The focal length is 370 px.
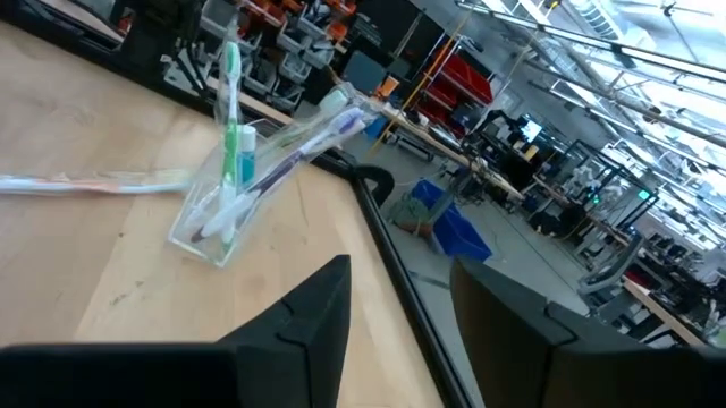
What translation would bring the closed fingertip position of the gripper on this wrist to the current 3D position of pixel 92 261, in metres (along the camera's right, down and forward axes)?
(-0.200, 0.019, 0.144)

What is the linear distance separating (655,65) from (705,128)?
985mm

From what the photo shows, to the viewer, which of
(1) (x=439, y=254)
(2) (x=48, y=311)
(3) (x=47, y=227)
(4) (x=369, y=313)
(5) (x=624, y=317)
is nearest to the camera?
(2) (x=48, y=311)

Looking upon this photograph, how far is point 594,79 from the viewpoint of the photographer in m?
4.780

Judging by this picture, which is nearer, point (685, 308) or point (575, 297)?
point (685, 308)

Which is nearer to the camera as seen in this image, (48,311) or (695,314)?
(48,311)

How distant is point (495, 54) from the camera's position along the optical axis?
185.05 inches

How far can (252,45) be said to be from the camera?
1.900 m

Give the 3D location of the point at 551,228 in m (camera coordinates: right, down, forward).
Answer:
(2.631, 0.305, 5.149)

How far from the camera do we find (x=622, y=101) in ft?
15.505

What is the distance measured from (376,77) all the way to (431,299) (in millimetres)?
1412

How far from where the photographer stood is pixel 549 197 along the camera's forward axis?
511.0 centimetres

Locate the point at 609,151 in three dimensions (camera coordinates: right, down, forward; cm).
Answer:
(327.2, -74.1, 487.2)

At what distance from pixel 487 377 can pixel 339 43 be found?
7.081 feet

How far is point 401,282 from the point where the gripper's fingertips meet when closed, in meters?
0.363

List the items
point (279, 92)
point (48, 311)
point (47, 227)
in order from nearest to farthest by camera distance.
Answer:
point (48, 311) → point (47, 227) → point (279, 92)

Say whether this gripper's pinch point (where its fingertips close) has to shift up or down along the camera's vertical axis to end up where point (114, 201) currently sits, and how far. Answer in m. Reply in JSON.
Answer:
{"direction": "up", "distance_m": 0.023}

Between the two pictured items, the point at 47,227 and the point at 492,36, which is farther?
the point at 492,36

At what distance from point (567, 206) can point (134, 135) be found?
18.265 ft

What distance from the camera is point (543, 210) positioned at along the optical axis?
5.151 metres

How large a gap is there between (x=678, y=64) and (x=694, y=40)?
29.1cm

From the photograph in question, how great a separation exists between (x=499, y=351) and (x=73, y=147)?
0.394m

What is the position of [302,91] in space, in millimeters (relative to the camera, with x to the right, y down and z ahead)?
(-356, -660, 2099)

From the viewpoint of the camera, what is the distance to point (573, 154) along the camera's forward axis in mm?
4954

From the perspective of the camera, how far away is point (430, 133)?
8.024 feet

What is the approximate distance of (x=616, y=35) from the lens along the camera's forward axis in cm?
438.4

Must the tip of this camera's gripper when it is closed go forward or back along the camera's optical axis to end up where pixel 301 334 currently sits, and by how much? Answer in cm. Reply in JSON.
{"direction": "back", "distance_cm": 4.8}
